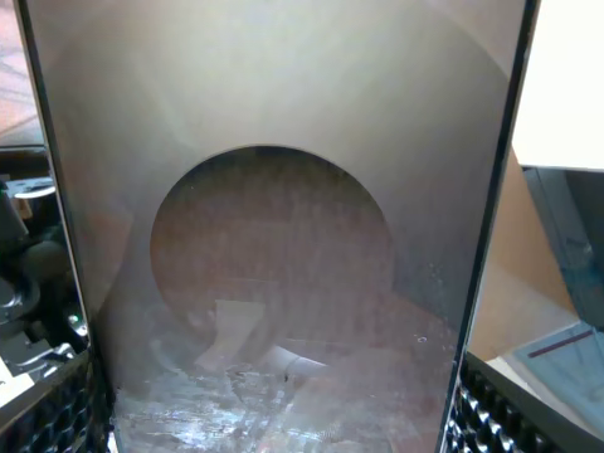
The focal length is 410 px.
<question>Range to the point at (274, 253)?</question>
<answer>~0.077 meters.</answer>
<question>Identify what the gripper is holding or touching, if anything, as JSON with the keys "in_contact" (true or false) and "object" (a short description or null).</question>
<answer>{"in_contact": true, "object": "flat, glossy greyish-brown rectangular object with dark edges"}</answer>
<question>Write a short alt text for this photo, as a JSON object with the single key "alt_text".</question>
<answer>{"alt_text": "Close-up of a shiny, greyish-brown flat panel with a darker round shape in the middle, between two dark textured gripper fingers."}</answer>
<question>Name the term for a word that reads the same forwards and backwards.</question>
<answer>A palindrome</answer>
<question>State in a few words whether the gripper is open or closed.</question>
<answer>Open, around an object</answer>
